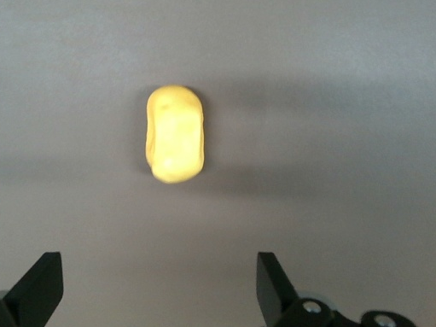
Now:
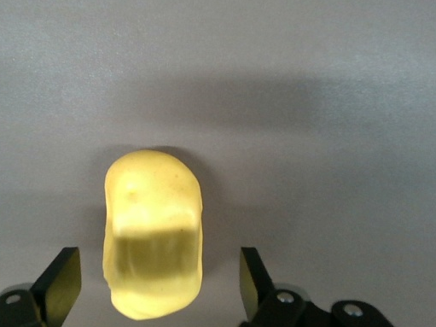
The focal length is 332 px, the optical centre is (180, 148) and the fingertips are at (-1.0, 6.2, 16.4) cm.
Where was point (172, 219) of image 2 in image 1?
[186, 117]
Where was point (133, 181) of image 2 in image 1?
[165, 99]
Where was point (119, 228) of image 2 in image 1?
[157, 124]
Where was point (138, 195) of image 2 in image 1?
[168, 105]
